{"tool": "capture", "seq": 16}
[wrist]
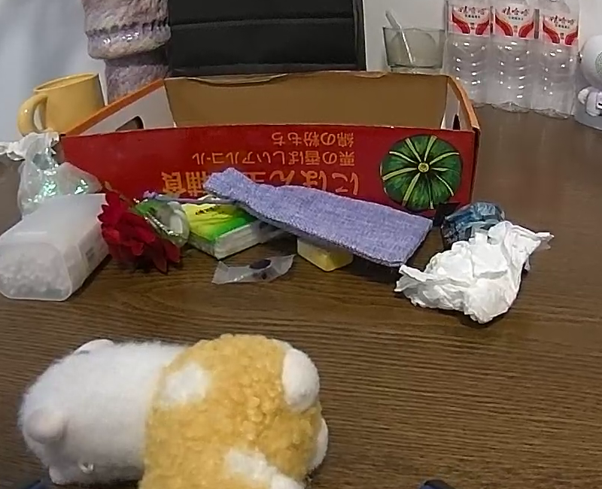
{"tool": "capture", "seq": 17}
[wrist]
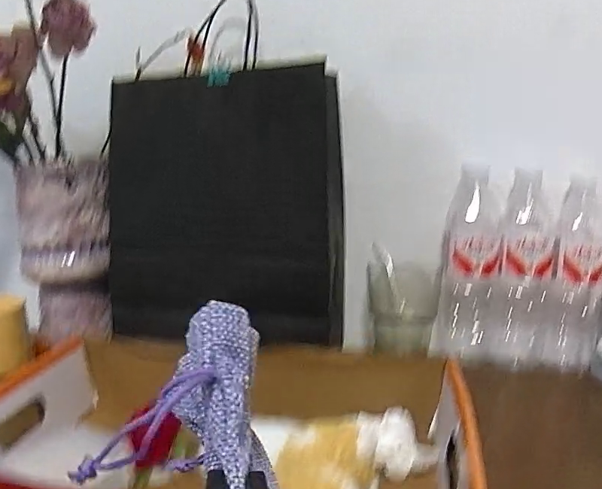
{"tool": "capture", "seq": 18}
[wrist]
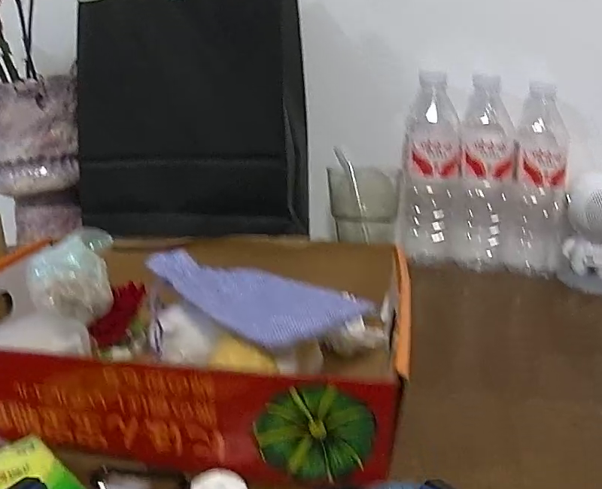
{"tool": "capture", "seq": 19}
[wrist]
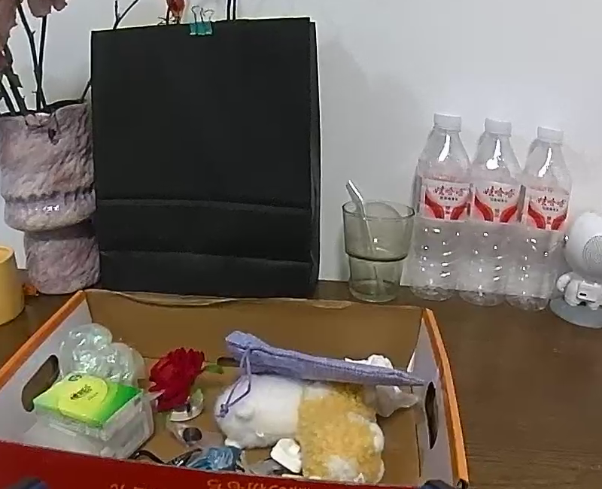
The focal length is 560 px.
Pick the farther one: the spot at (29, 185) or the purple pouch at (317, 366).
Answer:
the spot at (29, 185)
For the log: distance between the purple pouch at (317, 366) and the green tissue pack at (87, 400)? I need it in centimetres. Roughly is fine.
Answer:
16 cm
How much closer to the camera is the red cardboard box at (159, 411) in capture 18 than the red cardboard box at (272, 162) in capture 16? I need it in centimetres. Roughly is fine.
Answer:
15 cm
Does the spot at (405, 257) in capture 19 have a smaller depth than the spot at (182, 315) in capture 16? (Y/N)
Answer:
N
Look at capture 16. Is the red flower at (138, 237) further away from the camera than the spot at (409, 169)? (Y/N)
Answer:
N
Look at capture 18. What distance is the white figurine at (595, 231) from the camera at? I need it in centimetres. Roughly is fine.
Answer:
58 cm
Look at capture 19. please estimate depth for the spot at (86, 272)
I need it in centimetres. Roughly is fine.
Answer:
69 cm
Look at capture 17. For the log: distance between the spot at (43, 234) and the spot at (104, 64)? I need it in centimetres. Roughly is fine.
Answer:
25 cm
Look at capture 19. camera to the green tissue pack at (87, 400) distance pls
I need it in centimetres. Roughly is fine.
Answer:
36 cm
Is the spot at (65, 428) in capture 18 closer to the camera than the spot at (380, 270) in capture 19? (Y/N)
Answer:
Y
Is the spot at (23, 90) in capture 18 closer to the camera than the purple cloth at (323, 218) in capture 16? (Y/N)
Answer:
N
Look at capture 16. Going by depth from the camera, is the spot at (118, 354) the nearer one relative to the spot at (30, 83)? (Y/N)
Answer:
Y
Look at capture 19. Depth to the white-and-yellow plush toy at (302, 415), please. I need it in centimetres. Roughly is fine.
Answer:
38 cm
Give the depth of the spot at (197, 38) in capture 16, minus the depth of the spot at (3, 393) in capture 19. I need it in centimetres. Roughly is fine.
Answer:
37 cm
